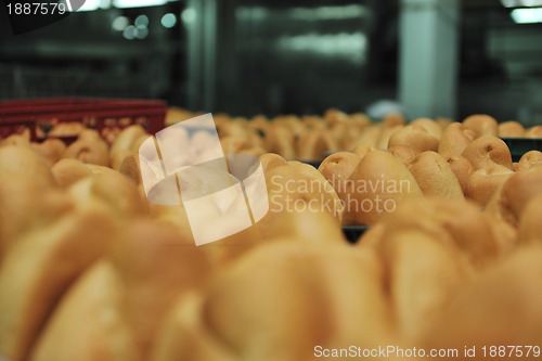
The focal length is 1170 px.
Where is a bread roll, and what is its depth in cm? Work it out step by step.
Location: (446, 228)
Edges: (386, 216), (506, 245)
Size in the image = √((506 − 386)² + (245 − 216)²) = 123 px
True size ≈ 9.0 cm
Distance from the camera = focal length × true size / size in the image = 1170 × 9.0 / 123 = 85.6 cm
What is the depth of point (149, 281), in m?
0.79
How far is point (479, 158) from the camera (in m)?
1.25
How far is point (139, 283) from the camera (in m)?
0.78
